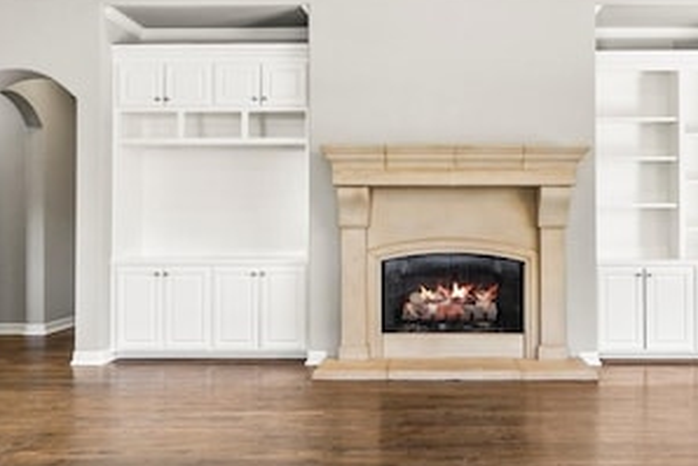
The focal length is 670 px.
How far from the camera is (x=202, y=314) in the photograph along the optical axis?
5.28 m

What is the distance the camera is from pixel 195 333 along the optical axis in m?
5.28

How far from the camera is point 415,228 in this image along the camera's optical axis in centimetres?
492

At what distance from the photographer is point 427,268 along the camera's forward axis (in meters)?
5.00

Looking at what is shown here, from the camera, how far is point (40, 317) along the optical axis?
22.7 feet

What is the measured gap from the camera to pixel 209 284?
5273 mm

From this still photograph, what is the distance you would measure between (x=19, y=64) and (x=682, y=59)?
506 cm

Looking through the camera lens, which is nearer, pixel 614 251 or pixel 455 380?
pixel 455 380

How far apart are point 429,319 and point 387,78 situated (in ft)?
5.96

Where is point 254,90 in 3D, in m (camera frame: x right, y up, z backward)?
(-0.70, 1.11, -5.31)

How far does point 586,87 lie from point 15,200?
18.1ft

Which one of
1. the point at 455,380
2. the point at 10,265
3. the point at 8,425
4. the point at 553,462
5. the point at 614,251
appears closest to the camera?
the point at 553,462

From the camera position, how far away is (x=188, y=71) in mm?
5360

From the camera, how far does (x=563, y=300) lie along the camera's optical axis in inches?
185

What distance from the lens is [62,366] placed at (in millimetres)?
5235

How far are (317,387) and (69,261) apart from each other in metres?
4.16

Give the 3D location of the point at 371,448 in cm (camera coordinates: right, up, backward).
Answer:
(12, -100, -314)

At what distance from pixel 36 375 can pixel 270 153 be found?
7.77 feet

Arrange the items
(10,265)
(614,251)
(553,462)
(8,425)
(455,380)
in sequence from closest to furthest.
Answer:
(553,462)
(8,425)
(455,380)
(614,251)
(10,265)

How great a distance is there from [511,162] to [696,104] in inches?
73.6

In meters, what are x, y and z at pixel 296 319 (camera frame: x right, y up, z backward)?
(-0.37, -0.65, -5.20)

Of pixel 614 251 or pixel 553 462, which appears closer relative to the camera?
pixel 553 462
